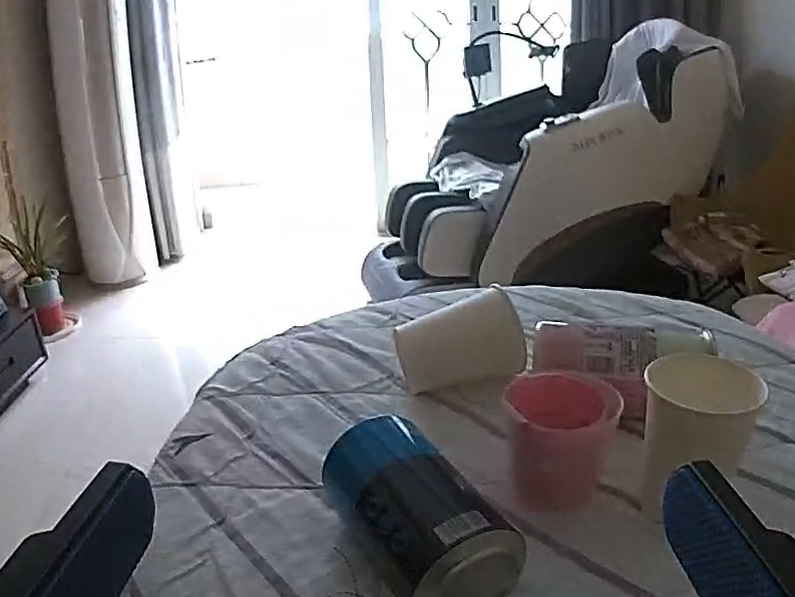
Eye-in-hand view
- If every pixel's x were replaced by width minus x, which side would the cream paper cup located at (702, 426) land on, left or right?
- Left
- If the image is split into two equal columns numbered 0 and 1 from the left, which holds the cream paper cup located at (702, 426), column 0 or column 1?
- Column 1
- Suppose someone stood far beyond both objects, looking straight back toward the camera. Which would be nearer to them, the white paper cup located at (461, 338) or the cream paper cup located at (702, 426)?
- The white paper cup
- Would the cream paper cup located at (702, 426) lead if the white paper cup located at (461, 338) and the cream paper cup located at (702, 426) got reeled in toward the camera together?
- Yes
